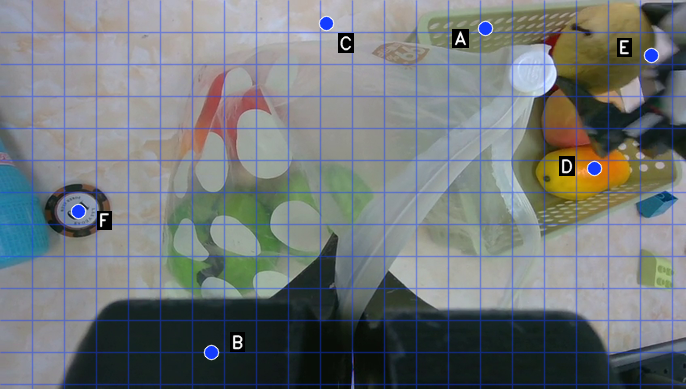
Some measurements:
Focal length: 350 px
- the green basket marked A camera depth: 33.5 centimeters
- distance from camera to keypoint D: 37.3 centimeters
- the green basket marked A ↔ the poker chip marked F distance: 38.3 centimeters
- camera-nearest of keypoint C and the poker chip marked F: the poker chip marked F
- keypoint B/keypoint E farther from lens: keypoint E
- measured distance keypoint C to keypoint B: 35.9 centimeters
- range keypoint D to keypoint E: 13.3 centimeters
